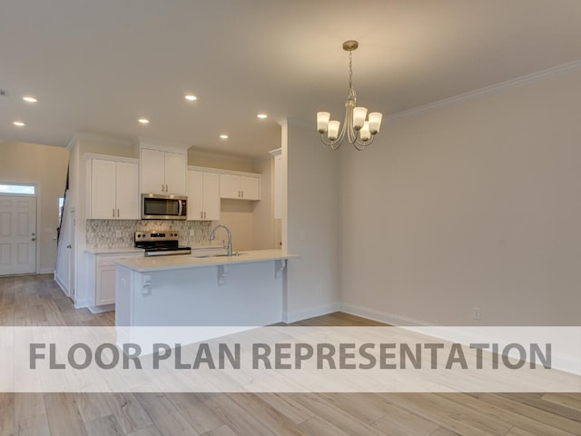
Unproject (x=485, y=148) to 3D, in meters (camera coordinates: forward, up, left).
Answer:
(3.42, 0.73, -2.04)

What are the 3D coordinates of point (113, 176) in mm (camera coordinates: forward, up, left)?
(5086, 644, 2767)

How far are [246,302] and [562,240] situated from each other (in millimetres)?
3299

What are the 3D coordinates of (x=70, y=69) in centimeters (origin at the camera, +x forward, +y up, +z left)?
(293, 133, 197)

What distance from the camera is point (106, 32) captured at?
2365 mm

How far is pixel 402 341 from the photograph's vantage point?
362 centimetres

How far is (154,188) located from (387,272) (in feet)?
12.7

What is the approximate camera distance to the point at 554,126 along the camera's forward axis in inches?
118

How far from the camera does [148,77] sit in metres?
3.10

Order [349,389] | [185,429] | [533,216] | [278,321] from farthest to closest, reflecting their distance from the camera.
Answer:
[278,321]
[533,216]
[349,389]
[185,429]

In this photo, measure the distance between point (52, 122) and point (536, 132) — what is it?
18.9 ft

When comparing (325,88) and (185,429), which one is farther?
(325,88)

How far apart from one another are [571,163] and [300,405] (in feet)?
10.2

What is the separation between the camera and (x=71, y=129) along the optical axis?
15.8ft

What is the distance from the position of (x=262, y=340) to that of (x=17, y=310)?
3.95 meters

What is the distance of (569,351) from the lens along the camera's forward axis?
2.88 meters

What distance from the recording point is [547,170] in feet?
9.93

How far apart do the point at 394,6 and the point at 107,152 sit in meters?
4.91

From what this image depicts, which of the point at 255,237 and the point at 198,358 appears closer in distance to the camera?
the point at 198,358

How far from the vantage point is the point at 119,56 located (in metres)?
2.71

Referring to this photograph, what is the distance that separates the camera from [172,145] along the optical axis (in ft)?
18.3

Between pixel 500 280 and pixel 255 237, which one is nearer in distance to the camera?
pixel 500 280

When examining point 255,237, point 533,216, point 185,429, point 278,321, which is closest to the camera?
point 185,429
